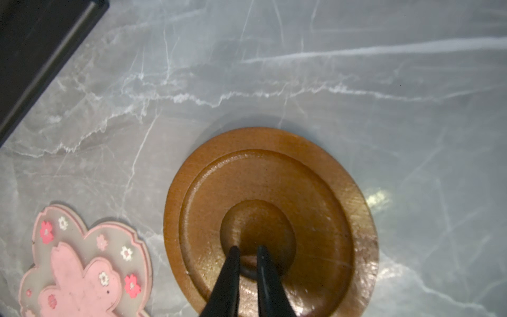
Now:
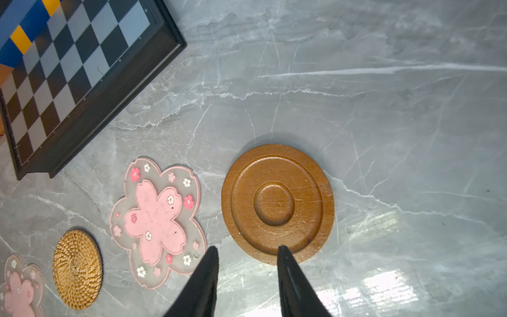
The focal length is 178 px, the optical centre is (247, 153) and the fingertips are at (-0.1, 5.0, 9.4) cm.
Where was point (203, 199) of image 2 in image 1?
[156, 280]
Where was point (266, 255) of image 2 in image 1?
out of view
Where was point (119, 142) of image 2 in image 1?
[20, 177]
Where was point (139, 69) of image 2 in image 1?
[24, 53]
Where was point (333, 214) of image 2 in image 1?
out of view
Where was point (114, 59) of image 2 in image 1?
out of view
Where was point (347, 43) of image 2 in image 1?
out of view
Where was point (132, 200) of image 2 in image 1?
[47, 272]
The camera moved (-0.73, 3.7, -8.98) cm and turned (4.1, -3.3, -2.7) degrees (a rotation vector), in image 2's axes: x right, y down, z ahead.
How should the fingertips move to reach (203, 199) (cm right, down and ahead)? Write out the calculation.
In image 1: (156, 280)
Lens distortion: small
Without the rotation = (156, 280) rotated by (-4.1, 3.3, 2.7) degrees = (158, 292)
Disparity in y = 292 − 199 = 93 px
Pixels from centre = 292 − 153 = 139 px
Depth = (focal length × move down − pixels from centre × move ahead) ÷ disparity = (178 × 3.7 − 139 × (-8.98)) ÷ 93 = (658.6 − (-1248.22)) ÷ 93 = 1906.82 ÷ 93 = 20.5 cm
Right of the camera ≈ -5.1 cm
Down from the camera ≈ 5.0 cm
From the fingertips = (right, down, depth) − fingertips = (-5.1, 5.0, 20.5) − (-0.1, 5.0, 9.4) = (-5.0, 0.0, 11.1) cm
Between the fingers? no
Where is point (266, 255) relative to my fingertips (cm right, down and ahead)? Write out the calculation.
In image 1: out of view, so can't triangulate
Depth ≈ 17.4 cm
Right of the camera ≈ 1.9 cm
Down from the camera ≈ 9.3 cm
From the fingertips = (right, down, depth) − fingertips = (1.9, 9.3, 17.4) − (-0.1, 5.0, 9.4) = (2.0, 4.3, 8.0) cm
Between the fingers? no
